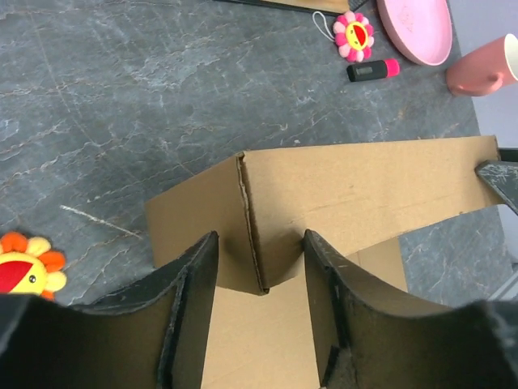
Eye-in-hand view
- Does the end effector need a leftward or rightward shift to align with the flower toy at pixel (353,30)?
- Right.
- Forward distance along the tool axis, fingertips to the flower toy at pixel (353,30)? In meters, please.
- 0.379 m.
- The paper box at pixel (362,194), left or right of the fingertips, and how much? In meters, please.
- Right by 0.055 m.
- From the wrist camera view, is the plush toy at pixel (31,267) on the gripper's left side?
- Yes.
